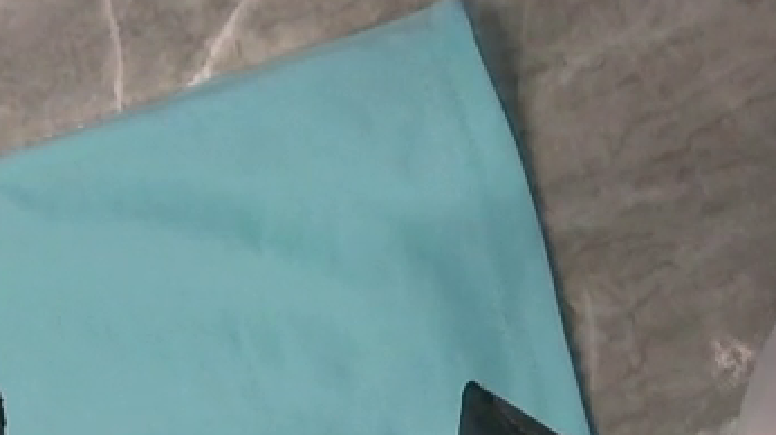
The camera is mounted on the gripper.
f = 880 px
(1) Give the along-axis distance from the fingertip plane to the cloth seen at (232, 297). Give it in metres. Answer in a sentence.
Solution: Moving straight along its axis, the tool tip reaches the level of the cloth seen at (232, 297) after 0.097 m.
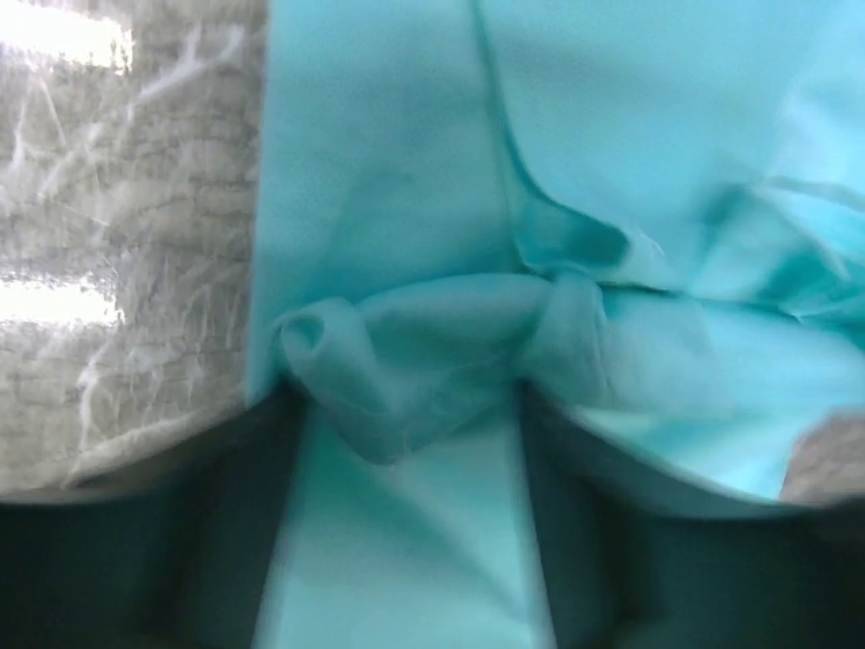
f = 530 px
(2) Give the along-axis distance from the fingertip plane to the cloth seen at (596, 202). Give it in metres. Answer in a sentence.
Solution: Moving straight along its axis, the tool tip reaches the level of the cloth seen at (596, 202) after 0.040 m.
